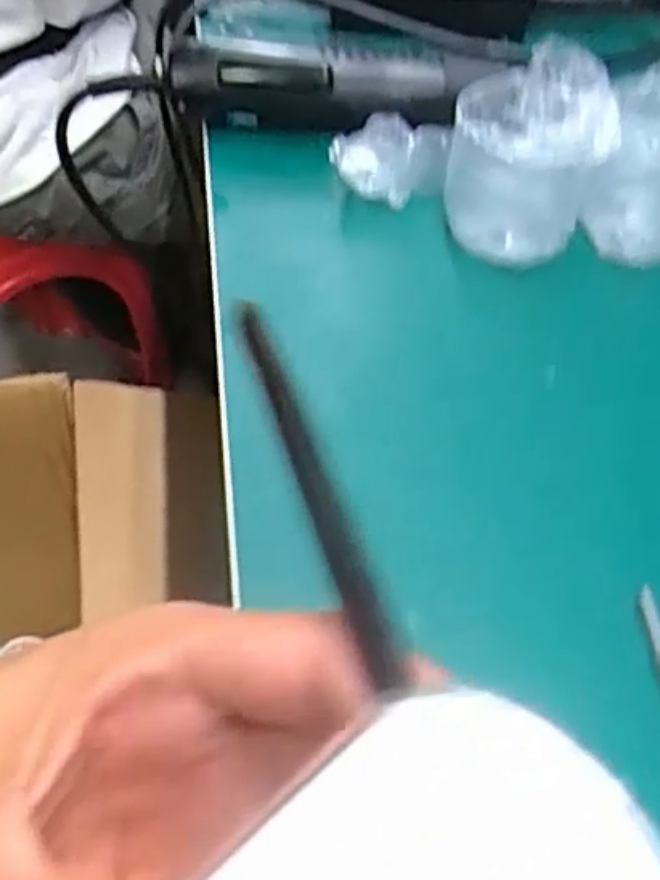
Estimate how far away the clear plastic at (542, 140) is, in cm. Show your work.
Edge pixels: (541, 42), (541, 263)
Actual size: about 9.3 cm
Size in pixels = 263 - 42 = 221 px
Focal length: about 920 px
Depth = focal length * actual size / size in pixels = 920 * 9.3 / 221 = 38.7 cm
